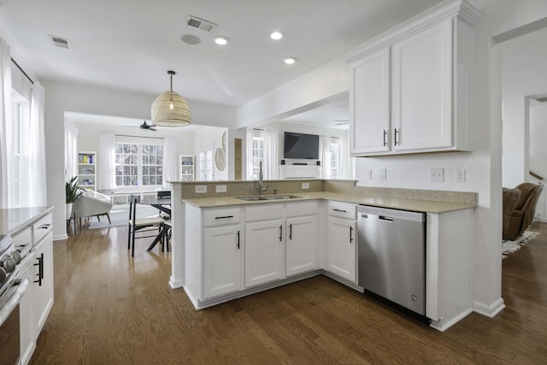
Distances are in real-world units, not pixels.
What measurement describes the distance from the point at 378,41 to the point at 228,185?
205 cm

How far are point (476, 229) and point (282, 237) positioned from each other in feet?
5.37

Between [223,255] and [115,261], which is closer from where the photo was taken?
[223,255]

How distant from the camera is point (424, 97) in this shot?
218 cm

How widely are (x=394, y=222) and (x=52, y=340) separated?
2589 mm

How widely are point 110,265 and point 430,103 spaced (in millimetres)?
3827

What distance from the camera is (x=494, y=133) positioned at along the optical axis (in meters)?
2.12

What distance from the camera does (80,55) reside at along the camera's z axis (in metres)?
3.43

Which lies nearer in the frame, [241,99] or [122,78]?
[122,78]

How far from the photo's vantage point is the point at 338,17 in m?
2.58

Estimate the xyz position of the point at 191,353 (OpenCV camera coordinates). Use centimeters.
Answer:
(-53, 109, 171)

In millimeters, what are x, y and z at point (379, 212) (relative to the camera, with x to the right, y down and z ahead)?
(882, 250, 2234)

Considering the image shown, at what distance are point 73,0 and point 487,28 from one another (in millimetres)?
3423

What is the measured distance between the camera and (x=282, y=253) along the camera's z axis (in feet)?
8.63

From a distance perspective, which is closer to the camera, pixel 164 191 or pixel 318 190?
pixel 318 190

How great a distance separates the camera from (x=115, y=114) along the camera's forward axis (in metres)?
4.88

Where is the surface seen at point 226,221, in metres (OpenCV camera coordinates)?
(-0.41, 0.34, 2.31)

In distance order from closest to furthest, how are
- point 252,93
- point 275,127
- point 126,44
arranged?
1. point 126,44
2. point 252,93
3. point 275,127

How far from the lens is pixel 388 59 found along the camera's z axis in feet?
7.93

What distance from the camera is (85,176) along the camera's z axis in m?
8.05

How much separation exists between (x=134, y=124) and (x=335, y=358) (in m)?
8.48

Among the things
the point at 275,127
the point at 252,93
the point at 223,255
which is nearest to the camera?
the point at 223,255

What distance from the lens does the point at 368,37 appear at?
296 centimetres
